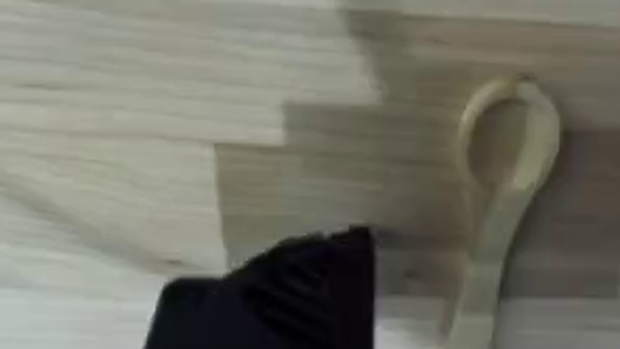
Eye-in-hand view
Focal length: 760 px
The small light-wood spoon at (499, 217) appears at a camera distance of 199 mm.
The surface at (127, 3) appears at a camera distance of 187 mm.
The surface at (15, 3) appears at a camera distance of 191 mm.
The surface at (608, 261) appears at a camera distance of 204 mm.
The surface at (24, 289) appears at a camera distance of 234 mm.
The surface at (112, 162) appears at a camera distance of 209 mm.
